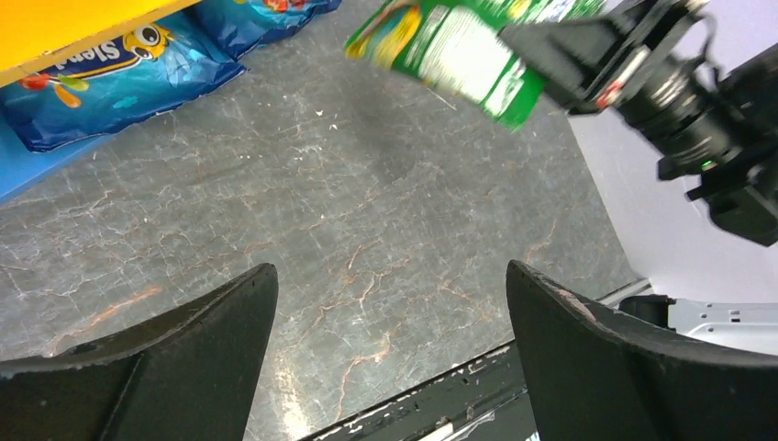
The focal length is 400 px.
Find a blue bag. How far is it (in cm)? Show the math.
Position in the image: (127, 80)
Endpoints: (14, 129), (212, 44)
Size in the image = √((212 − 14)² + (129 − 44)²) = 215 px
Physical size ≈ 19.2 cm
Depth = focal length × physical size ÷ size in the image = 400 × 19.2 ÷ 215 = 35.7 cm
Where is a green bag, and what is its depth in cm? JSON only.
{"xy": [427, 39], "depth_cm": 30.0}
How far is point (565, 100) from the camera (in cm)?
31.4
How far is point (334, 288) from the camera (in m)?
0.43
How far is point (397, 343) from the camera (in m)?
0.45
